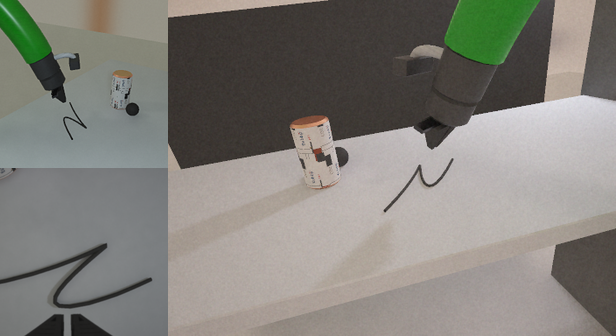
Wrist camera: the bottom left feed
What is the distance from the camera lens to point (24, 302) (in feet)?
0.549

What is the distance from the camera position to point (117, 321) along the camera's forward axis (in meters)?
0.173

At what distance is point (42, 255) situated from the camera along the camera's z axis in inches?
6.98

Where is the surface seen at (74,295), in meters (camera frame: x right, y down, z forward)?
(-0.010, 0.048, 0.173)

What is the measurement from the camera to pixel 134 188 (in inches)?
7.90

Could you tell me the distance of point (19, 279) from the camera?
0.171m

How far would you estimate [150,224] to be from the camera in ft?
0.638

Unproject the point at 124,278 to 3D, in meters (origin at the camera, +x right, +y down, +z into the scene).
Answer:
(0.047, 0.030, 0.181)

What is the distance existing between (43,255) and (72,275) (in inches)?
1.55

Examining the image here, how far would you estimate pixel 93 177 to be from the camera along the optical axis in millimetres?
198

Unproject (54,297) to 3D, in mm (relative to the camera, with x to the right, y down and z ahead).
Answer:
(-31, 48, 167)

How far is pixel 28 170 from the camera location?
193 millimetres

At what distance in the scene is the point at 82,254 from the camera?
0.177m
